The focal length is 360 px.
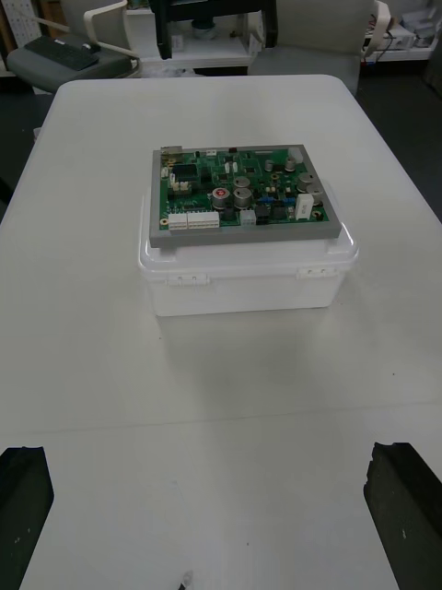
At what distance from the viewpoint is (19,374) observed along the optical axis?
1.397 ft

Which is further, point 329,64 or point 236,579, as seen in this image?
point 329,64

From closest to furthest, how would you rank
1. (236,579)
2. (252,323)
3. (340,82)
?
(236,579), (252,323), (340,82)

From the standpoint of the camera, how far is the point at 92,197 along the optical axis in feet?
2.085

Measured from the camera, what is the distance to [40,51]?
1.674 metres

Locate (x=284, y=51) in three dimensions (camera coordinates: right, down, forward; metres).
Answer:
(0.330, -1.194, 1.759)

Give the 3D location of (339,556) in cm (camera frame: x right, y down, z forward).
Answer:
(10.9, 23.6, 32.0)

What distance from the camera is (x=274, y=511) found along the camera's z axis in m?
0.341

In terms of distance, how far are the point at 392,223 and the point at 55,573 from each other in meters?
0.636

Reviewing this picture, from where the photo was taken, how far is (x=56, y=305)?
48.9 centimetres

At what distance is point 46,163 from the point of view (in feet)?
2.303

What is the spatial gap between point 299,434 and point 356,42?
196.0 cm

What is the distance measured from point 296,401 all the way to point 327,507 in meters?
0.107

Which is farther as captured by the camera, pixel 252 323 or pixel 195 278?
pixel 252 323

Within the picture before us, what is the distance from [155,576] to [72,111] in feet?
2.955

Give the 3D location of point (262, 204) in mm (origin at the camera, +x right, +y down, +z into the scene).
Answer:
(47, -94, 382)

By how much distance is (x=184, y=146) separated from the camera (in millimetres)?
743

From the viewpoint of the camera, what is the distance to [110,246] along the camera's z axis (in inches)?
22.08

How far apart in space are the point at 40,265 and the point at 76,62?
151.3 cm

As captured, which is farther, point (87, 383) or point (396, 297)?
point (396, 297)

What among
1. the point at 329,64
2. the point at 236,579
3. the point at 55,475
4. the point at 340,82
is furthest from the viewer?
the point at 329,64

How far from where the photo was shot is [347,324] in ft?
1.562

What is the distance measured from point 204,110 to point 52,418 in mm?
744
